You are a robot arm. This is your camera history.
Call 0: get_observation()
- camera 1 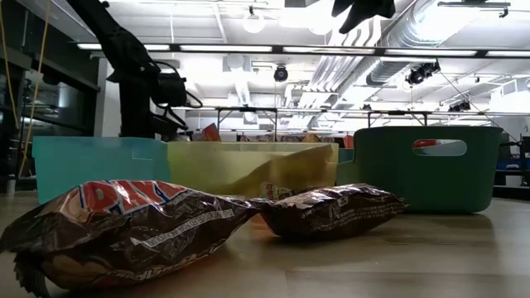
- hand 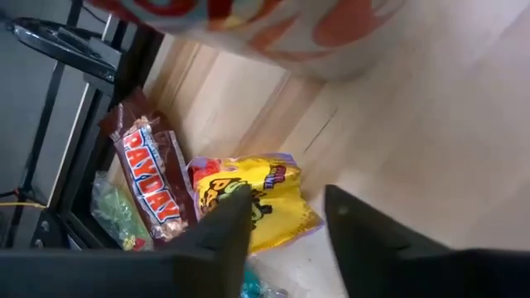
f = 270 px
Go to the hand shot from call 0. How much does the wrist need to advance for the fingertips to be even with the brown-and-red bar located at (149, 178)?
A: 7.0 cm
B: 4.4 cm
B
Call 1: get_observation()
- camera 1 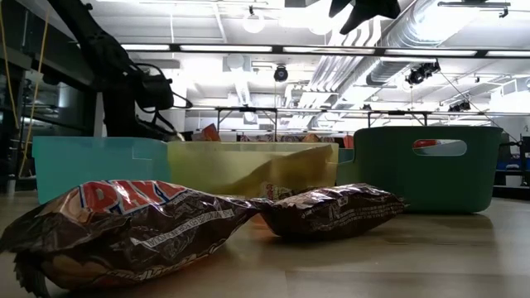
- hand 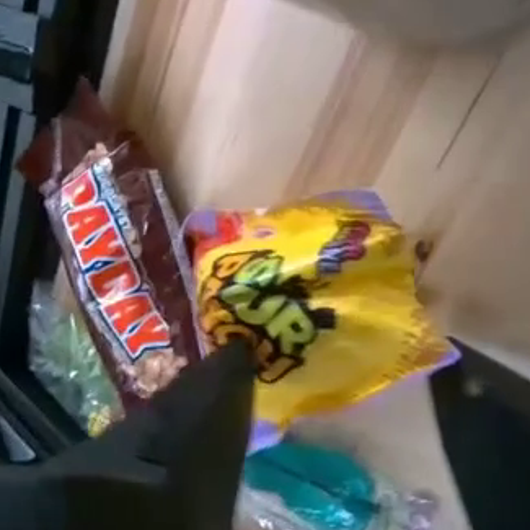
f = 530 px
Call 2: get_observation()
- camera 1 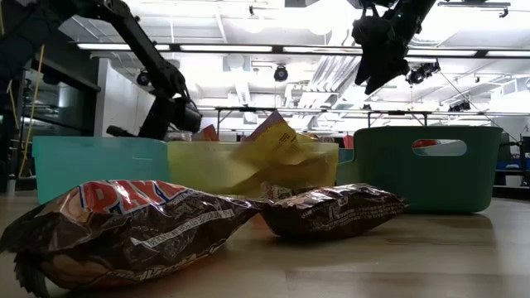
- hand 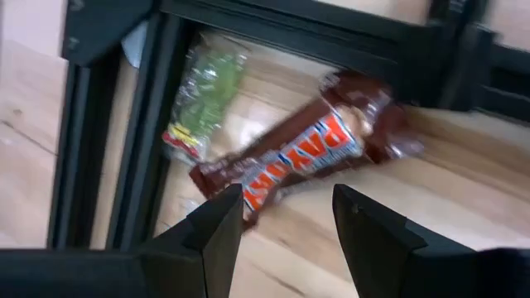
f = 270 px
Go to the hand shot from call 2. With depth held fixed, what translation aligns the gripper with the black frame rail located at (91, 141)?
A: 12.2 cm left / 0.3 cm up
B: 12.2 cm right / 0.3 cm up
A
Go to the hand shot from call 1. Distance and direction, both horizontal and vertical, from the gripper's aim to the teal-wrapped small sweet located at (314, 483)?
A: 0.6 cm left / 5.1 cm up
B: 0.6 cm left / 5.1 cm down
B
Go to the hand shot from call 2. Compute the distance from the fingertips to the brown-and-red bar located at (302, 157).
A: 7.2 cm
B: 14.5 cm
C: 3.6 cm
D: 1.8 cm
D
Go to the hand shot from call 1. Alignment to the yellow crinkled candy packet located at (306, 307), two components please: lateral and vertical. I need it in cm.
0.9 cm left / 1.4 cm up.
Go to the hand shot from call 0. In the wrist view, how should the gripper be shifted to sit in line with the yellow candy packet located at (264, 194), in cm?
1.1 cm left / 0.3 cm up.
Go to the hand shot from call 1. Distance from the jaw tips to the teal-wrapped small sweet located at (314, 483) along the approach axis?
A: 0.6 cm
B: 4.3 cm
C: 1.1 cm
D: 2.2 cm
D
